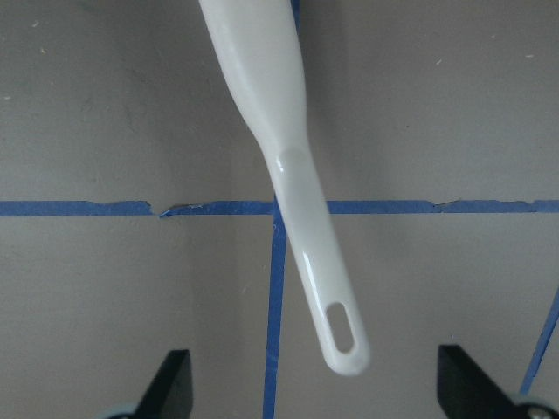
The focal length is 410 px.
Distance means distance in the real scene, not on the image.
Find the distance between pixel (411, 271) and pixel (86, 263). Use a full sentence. The real-world distance between pixel (411, 271) and pixel (86, 263) is approximately 0.229 m.
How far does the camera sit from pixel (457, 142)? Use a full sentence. The z-distance from the camera to pixel (457, 142) is 0.267 m.
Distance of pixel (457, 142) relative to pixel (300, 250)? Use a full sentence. The straight-line distance between pixel (300, 250) and pixel (457, 142) is 0.139 m.
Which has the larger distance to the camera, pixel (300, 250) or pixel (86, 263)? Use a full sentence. Of pixel (300, 250) and pixel (86, 263), the one sitting further away is pixel (86, 263).
